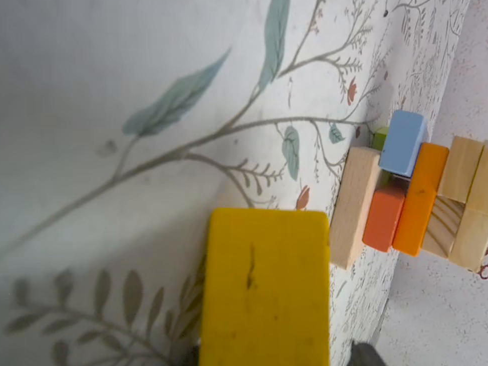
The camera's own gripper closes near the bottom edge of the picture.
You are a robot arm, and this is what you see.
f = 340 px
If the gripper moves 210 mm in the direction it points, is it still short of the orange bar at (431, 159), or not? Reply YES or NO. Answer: NO
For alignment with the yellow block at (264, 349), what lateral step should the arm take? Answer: My estimate is 4 mm left.
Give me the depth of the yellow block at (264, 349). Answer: Its depth is about 76 mm.
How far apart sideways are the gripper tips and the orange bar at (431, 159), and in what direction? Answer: Probably 80 mm right.
